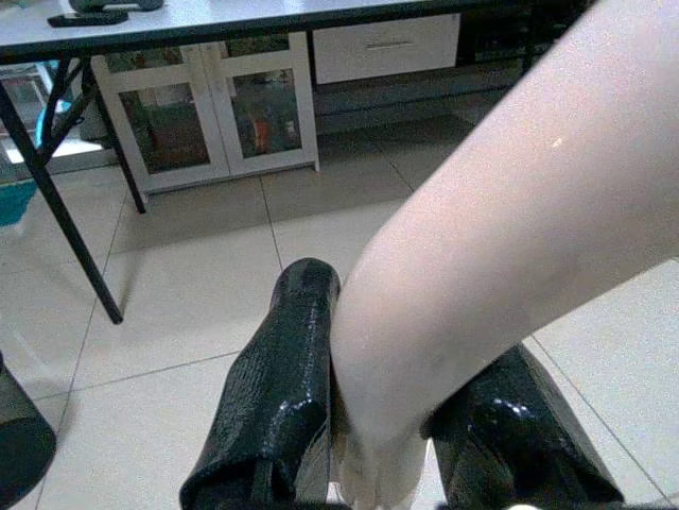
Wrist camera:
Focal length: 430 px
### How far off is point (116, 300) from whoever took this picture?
1.204m

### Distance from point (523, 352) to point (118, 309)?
1.220m

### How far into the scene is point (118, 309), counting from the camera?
1.117m

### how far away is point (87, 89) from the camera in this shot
1.230m

